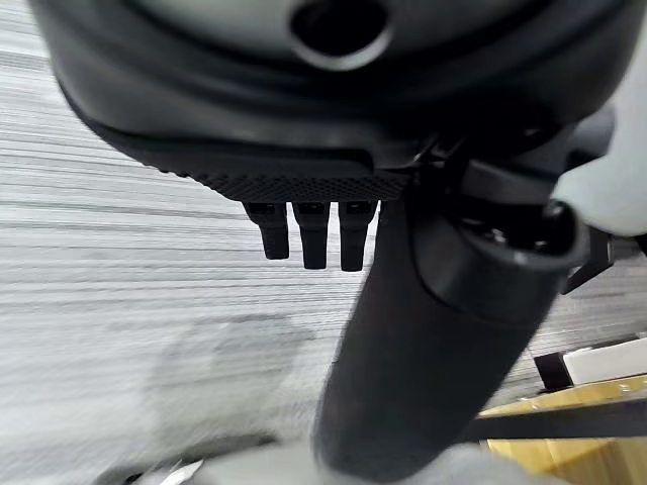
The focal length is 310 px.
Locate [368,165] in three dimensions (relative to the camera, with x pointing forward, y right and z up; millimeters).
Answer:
(62, 6, 18)

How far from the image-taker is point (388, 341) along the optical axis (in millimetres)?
78

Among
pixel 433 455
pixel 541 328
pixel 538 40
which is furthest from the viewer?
pixel 541 328

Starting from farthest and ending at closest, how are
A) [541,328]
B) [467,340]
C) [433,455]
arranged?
[541,328] → [433,455] → [467,340]

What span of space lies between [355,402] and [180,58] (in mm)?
94

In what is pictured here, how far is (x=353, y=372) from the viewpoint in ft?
0.306

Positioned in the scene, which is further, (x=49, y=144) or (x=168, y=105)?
(x=49, y=144)

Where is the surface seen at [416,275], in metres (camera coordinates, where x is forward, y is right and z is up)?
(0.067, 0.017, -0.005)

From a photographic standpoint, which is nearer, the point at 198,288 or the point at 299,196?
the point at 299,196

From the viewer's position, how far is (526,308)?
0.201ft

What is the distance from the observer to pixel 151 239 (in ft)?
1.219

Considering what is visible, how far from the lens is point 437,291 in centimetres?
6.5

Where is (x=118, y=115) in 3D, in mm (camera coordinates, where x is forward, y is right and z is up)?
(54, -38, 25)

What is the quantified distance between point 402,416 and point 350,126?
76 mm

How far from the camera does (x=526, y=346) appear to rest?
0.225 feet

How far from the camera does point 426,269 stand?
0.065m

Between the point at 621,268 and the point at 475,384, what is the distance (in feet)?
2.885

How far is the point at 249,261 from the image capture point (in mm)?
401

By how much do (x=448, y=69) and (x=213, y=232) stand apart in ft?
1.304

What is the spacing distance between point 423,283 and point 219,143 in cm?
5.0

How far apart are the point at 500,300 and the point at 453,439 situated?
52 millimetres

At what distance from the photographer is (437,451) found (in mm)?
91

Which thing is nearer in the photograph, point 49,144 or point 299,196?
point 299,196
